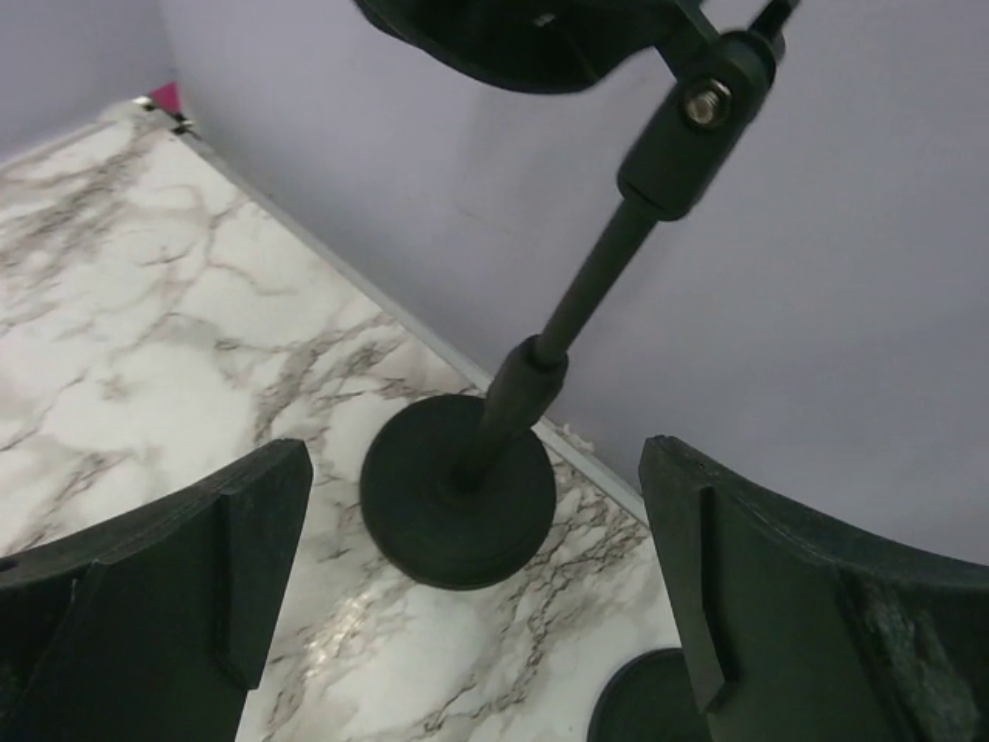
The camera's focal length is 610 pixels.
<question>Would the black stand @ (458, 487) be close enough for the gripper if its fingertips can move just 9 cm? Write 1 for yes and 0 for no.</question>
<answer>0</answer>
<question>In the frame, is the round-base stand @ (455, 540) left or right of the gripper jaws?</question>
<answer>left</answer>
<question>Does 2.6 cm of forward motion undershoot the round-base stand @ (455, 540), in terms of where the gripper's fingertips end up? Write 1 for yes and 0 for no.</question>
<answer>1</answer>
